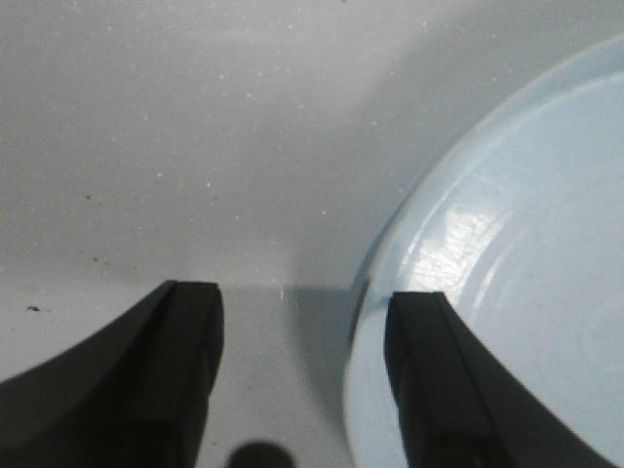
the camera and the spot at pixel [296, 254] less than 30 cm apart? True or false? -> True.
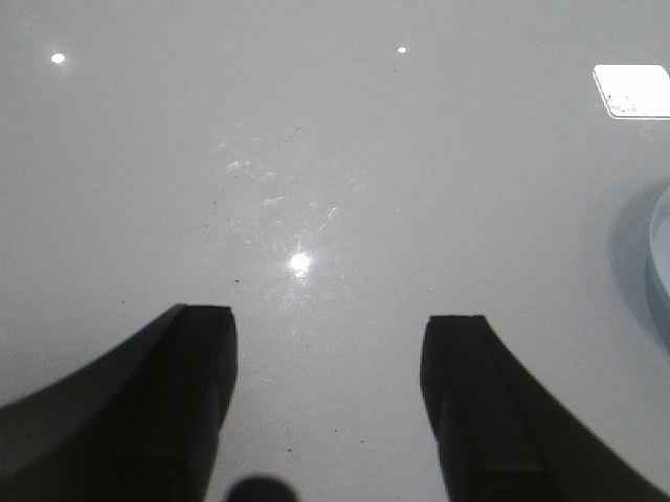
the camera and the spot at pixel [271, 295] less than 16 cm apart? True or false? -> False.
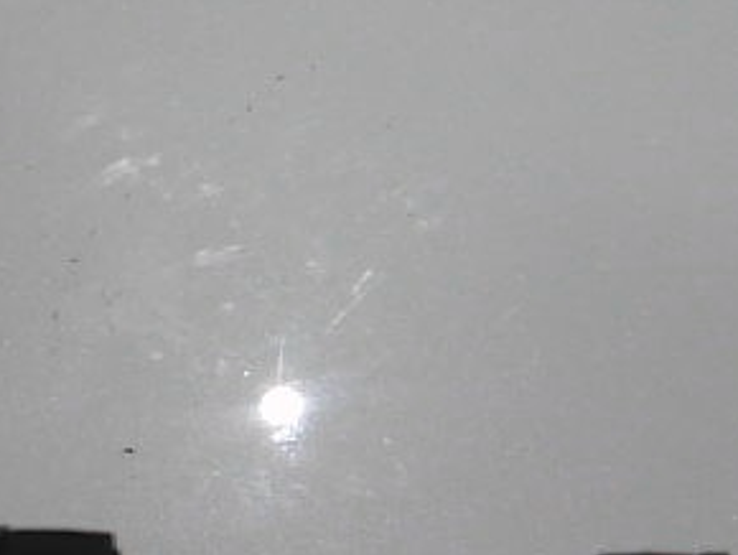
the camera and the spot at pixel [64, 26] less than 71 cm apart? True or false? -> True.
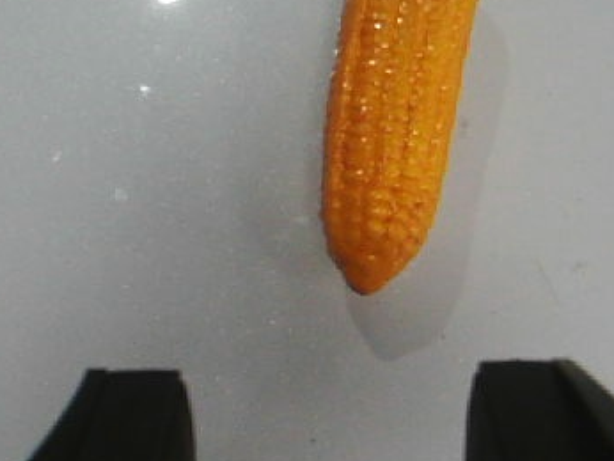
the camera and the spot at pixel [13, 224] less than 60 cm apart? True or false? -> True.
